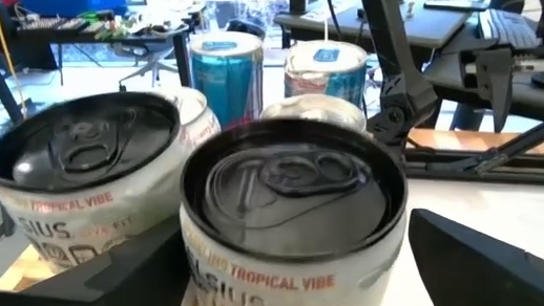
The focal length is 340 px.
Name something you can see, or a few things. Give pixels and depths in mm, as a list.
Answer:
- blue can [226, 68]: 227 mm
- silver-topped can [326, 71]: 203 mm

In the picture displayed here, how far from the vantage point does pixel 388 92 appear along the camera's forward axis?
0.54 m

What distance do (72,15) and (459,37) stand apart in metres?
2.04

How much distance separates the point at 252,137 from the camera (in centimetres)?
10.3

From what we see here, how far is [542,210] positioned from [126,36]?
5.898 ft

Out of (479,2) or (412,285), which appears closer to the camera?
(412,285)

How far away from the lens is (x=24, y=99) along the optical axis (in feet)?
8.94

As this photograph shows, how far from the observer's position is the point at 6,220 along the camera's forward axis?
1686mm

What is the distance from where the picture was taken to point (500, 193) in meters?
0.55

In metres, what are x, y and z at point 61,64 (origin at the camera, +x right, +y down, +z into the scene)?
(-2.009, -0.845, 3.224)

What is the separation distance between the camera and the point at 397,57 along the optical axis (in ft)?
1.69

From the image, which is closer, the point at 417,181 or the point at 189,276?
the point at 189,276

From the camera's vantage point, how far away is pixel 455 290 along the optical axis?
0.08 m

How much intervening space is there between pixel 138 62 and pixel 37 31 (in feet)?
4.17

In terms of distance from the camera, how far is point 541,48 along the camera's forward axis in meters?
0.31

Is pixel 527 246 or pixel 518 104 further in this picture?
pixel 518 104

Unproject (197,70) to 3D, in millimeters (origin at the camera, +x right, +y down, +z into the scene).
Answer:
(-51, -56, 234)

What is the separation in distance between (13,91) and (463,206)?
302.5 cm
